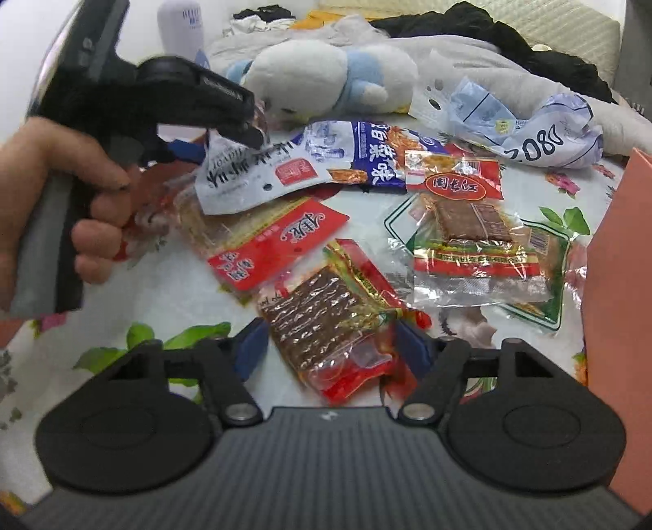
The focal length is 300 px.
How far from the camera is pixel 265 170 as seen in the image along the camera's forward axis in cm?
25.7

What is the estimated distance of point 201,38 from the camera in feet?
0.948

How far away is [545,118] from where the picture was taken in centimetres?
26.7

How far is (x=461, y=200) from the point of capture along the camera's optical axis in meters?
0.238

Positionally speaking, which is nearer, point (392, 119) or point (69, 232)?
point (69, 232)

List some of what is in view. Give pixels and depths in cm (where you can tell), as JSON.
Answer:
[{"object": "red label", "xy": [456, 186], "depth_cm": 25.1}, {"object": "red-label packet", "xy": [265, 241], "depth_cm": 21.9}, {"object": "orange panel", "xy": [619, 285]}]

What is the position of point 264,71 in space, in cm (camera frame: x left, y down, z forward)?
(7.8, -21.8, 31.2)

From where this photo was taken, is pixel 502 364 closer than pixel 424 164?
Yes

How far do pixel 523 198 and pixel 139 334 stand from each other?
0.351 metres

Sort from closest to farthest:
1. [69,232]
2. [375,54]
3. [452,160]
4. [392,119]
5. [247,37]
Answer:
1. [69,232]
2. [452,160]
3. [375,54]
4. [392,119]
5. [247,37]

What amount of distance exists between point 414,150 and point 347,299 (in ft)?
0.597

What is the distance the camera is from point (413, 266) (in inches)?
7.88

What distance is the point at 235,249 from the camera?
214 millimetres

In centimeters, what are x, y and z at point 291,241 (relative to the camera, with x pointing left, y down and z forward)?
(2.8, -0.8, 21.9)

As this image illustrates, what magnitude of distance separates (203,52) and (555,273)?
44.6cm

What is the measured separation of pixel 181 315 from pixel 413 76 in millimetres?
375

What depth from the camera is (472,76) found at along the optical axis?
37.2cm

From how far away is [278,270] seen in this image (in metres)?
0.200
